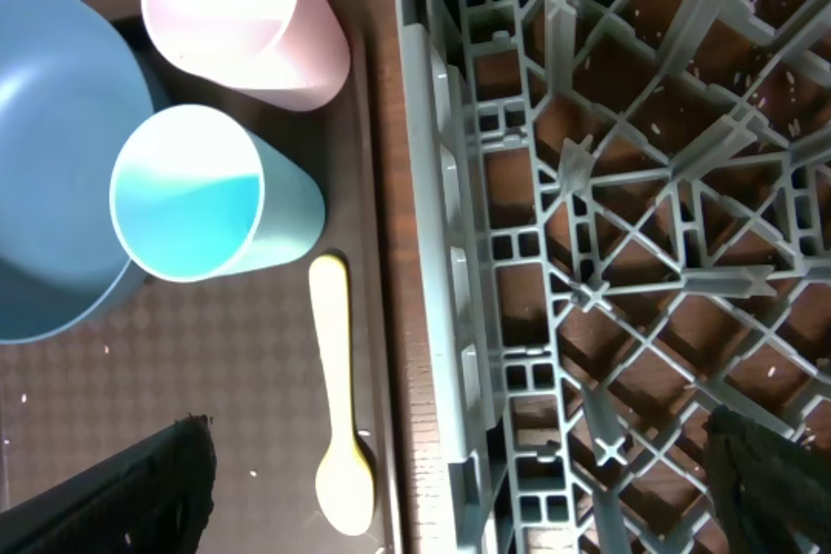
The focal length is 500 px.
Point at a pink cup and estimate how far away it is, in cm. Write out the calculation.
Pixel: (297, 76)
Endpoints: (163, 55), (348, 55)
Apparent span = 348 - 163 = 185 px
Real span ≈ 9.0 cm
Distance from the camera = focal length · real span / apparent span = 500 · 9.0 / 185 = 24.3 cm
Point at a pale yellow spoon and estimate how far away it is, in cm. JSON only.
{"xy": [347, 483], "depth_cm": 27.9}
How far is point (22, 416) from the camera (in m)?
0.334
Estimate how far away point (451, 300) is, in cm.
17.9
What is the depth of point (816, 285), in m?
0.237
